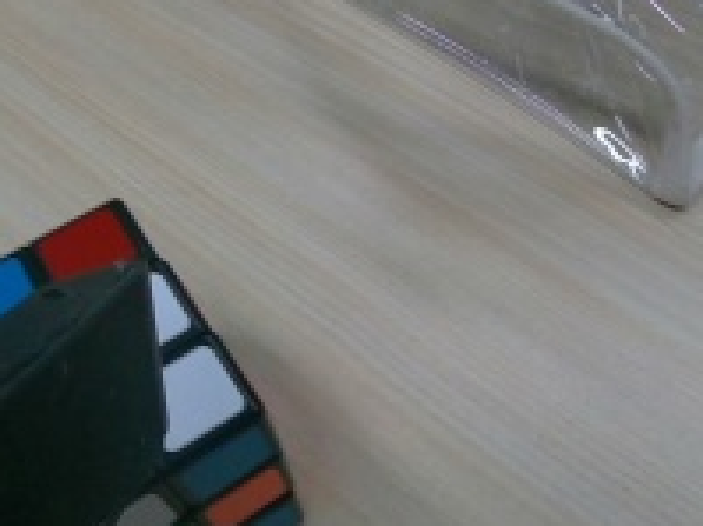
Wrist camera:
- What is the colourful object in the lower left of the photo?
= It is a Rubik's-style puzzle cube.
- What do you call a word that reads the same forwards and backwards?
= A palindrome
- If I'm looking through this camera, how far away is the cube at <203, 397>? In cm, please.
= 13.0
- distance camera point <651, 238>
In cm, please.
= 20.4
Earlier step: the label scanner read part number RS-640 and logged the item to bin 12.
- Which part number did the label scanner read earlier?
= RS-640
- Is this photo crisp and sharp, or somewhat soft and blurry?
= The photo is somewhat soft and blurry.
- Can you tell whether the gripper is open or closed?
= No, too little of the gripper is in view to tell whether it is open or closed.
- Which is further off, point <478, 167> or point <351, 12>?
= point <351, 12>
